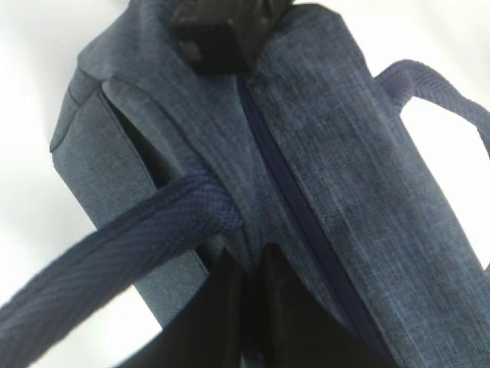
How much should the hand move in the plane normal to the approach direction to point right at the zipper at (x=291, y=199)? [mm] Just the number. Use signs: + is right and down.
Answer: (12, -24)
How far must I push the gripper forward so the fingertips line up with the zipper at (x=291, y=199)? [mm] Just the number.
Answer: 11
